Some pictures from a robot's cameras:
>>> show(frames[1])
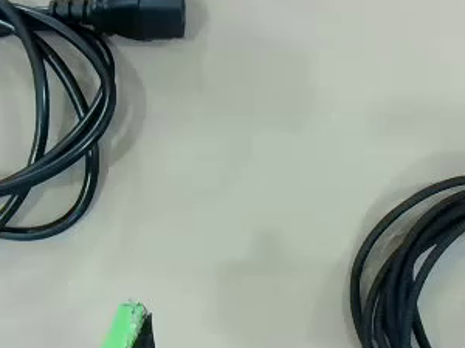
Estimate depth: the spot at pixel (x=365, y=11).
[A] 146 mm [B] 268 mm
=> [B]
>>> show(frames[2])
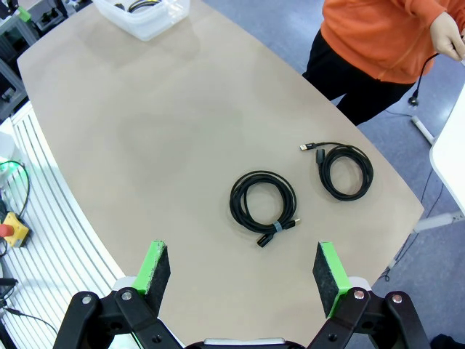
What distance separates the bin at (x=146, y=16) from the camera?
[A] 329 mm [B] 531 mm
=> [B]
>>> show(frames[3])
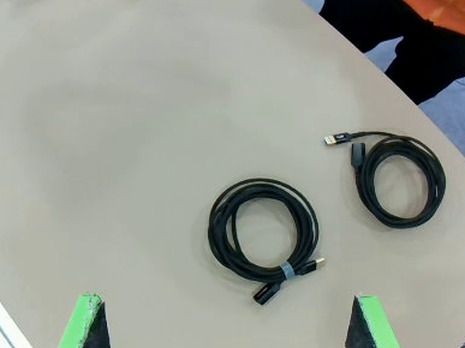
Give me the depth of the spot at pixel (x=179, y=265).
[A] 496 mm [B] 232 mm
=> [A]
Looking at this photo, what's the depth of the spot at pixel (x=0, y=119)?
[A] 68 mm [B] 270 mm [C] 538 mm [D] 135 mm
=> [C]
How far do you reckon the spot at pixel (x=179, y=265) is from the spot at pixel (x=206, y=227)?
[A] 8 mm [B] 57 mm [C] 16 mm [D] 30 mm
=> [B]
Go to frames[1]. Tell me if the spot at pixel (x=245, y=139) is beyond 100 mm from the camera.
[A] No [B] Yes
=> [B]
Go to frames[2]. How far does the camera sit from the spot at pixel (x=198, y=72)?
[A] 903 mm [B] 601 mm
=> [B]
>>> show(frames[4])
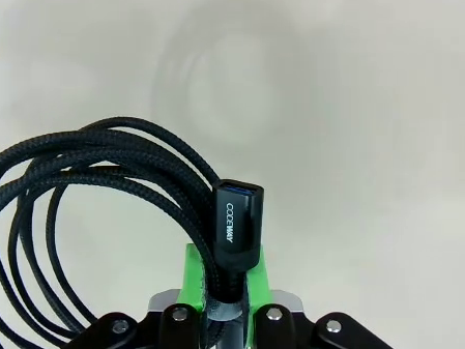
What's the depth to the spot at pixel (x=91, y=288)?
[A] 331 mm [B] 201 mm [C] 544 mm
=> [A]
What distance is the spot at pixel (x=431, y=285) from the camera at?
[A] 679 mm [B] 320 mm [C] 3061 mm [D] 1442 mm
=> [B]
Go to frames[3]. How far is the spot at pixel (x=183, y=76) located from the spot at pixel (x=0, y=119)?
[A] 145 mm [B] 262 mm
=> [B]
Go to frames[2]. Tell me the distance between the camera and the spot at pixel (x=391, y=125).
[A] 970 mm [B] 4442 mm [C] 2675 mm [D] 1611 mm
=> [D]
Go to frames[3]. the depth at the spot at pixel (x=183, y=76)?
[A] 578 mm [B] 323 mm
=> [A]
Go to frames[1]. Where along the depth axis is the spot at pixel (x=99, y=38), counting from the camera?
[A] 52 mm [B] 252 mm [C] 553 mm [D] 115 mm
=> [B]
